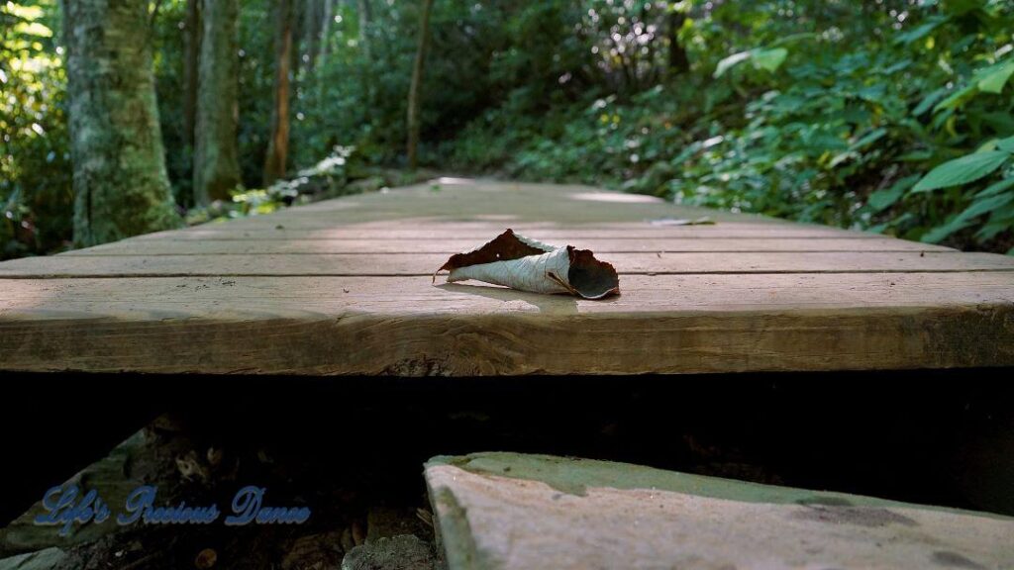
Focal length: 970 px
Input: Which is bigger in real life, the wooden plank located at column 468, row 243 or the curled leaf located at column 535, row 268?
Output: wooden plank
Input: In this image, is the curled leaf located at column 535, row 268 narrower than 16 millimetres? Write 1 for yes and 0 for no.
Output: 0
